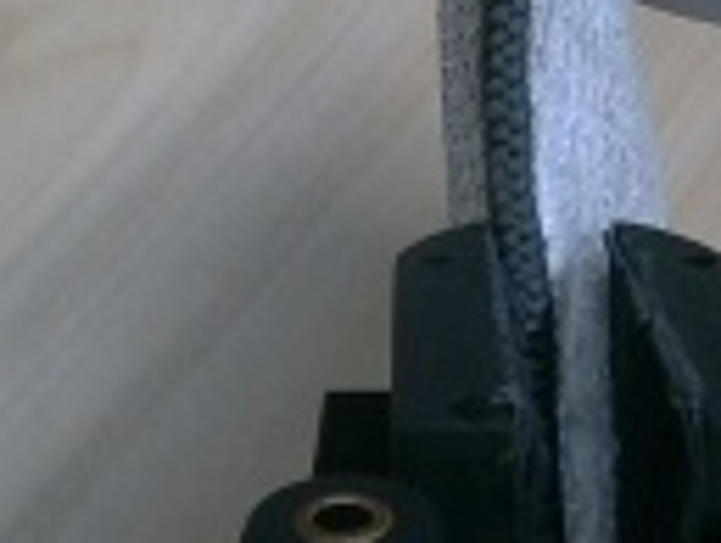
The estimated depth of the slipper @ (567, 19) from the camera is 13.1 cm.
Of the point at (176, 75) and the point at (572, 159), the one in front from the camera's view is the point at (572, 159).
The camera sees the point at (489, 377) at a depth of 8.4 cm.
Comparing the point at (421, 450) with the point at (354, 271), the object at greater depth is the point at (354, 271).
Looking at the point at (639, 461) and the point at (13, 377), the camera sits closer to the point at (639, 461).
